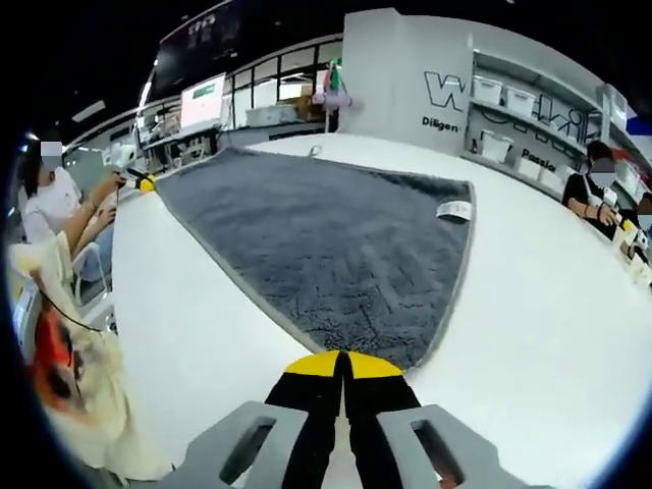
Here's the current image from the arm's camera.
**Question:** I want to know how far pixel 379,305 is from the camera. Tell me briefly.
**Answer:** I'd say 152 mm.

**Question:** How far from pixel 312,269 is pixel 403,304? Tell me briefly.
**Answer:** 81 mm

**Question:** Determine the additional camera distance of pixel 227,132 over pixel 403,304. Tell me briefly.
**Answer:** Approximately 2142 mm.

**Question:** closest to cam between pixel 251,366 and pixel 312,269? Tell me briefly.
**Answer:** It's pixel 251,366.

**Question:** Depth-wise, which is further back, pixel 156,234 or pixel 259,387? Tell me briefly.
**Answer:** Pixel 156,234 is more distant.

